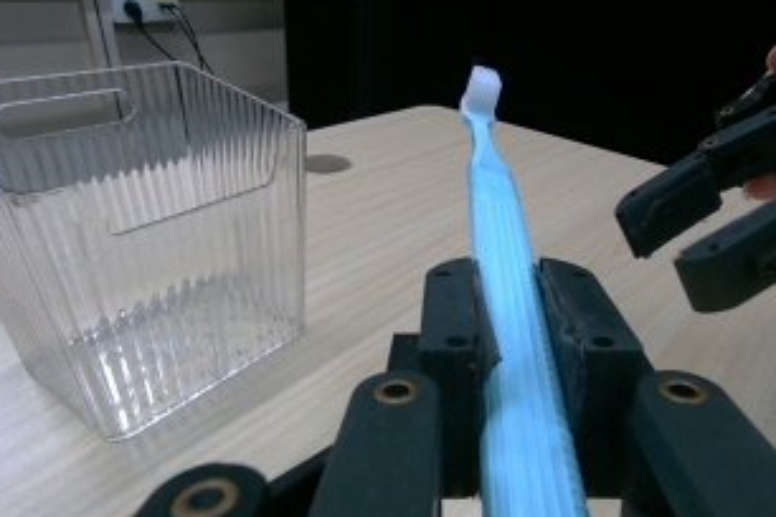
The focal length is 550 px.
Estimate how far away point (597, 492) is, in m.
0.081
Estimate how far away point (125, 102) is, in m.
0.245
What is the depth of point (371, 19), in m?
1.335
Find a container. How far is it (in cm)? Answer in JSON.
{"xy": [115, 176], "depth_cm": 25.2}
